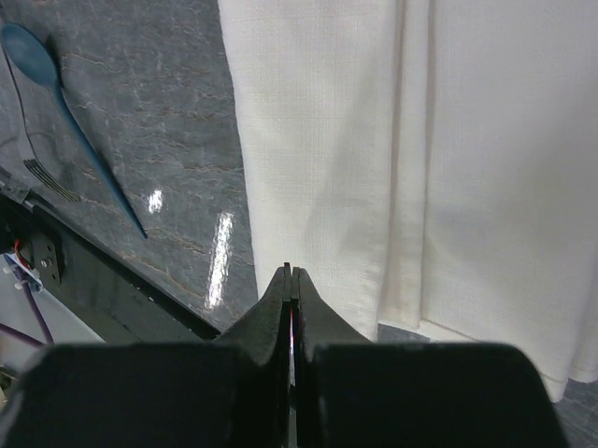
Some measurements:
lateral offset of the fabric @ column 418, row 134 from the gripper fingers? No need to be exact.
Right by 2 inches.
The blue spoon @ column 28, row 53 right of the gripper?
No.
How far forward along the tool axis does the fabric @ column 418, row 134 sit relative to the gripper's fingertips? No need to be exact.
Approximately 2 inches.
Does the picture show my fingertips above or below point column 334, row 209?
Below.
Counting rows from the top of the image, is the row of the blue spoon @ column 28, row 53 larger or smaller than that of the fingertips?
Smaller.
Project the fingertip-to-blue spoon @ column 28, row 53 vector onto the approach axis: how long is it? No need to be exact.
Approximately 7 inches.
